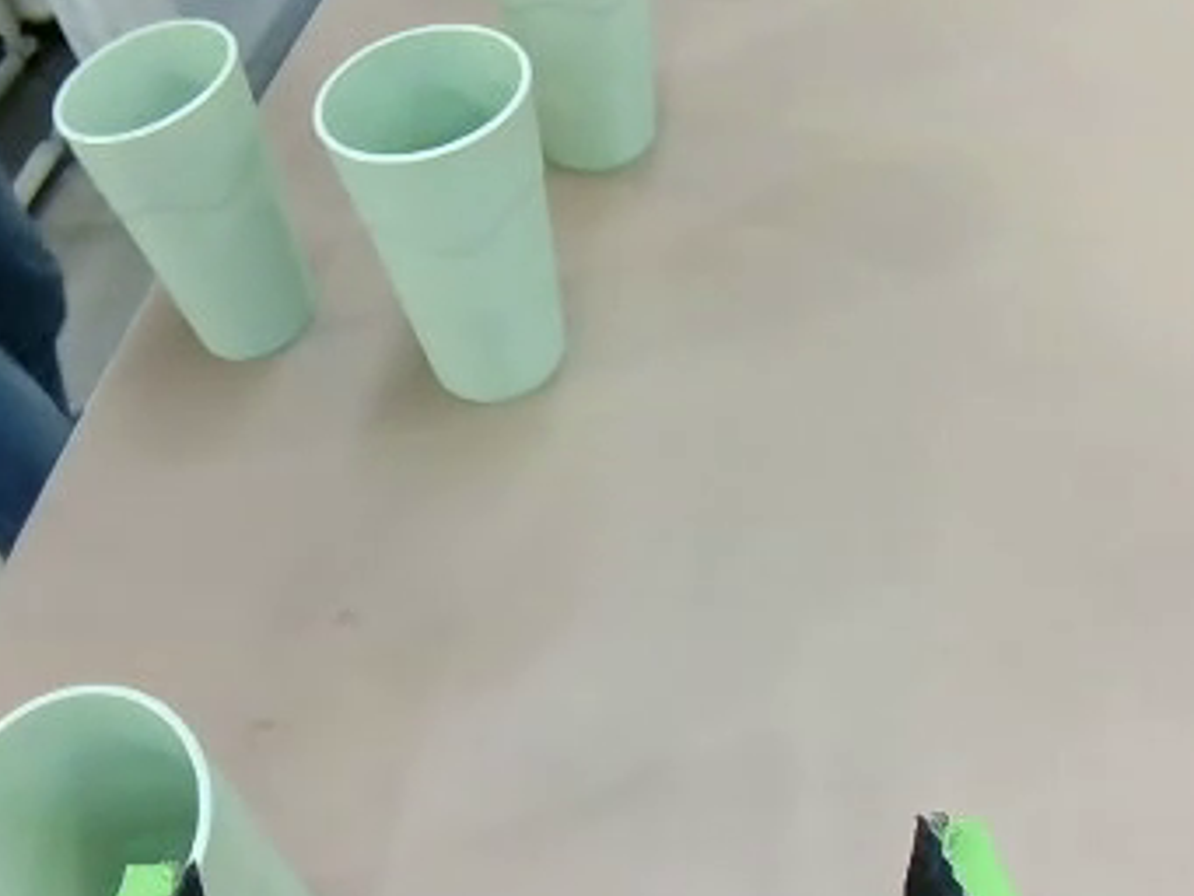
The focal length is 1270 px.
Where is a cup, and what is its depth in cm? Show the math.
Position in the image: (187, 71)
Opposite edges: (120, 218), (273, 169)
Size in the image = √((273 − 120)² + (218 − 169)²) = 161 px
Physical size ≈ 7.5 cm
Distance from the camera = focal length × physical size ÷ size in the image = 1270 × 7.5 ÷ 161 = 59.2 cm
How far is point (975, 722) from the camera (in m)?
0.458
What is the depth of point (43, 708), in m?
0.358
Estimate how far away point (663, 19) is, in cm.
75.2
